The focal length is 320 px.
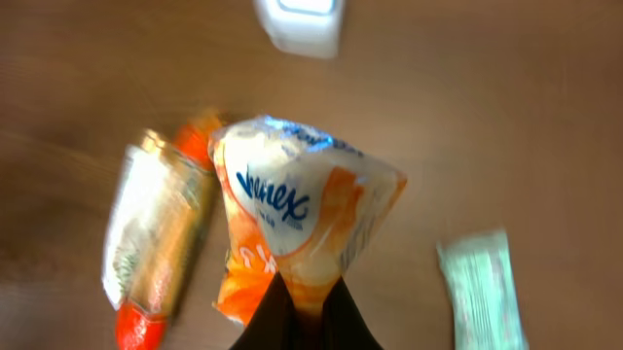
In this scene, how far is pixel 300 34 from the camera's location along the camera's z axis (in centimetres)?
40.7

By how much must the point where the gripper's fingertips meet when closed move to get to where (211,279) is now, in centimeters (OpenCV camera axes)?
(-12.4, 10.2, 31.0)

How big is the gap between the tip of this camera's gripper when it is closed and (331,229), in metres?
0.03

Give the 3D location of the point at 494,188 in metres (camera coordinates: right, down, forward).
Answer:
(0.221, 0.017, 0.374)

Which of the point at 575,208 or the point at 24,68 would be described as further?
the point at 24,68

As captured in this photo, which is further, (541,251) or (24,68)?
(24,68)

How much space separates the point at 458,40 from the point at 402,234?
0.26 meters

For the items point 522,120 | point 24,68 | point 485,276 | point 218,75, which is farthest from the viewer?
point 24,68

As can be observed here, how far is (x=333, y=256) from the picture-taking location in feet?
0.24

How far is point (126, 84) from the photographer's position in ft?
1.50

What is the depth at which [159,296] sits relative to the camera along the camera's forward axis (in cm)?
35.3

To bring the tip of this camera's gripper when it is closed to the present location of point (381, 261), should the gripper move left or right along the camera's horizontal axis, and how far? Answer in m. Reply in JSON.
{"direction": "right", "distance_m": 0.088}

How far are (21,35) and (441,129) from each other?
2.117 feet

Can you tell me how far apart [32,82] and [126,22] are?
0.17 meters

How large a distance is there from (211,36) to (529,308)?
53.0 cm

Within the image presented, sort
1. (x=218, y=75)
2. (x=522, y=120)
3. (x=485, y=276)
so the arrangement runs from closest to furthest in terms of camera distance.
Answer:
1. (x=485, y=276)
2. (x=522, y=120)
3. (x=218, y=75)

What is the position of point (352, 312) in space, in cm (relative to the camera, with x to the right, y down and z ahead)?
(0.9, 3.0, 6.7)

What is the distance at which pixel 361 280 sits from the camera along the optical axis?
1.250 feet

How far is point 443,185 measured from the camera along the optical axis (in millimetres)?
382

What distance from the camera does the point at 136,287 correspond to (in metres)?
0.37

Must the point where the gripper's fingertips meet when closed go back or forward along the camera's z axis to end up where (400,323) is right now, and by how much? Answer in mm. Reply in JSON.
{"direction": "forward", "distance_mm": 274}

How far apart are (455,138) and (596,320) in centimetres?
24.8

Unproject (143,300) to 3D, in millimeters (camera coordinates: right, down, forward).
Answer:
(-188, 145, 357)

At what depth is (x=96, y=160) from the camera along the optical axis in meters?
0.45

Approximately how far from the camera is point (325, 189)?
0.241 ft

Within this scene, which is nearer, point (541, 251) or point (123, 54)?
point (541, 251)

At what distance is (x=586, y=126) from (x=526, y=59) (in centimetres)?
10.6
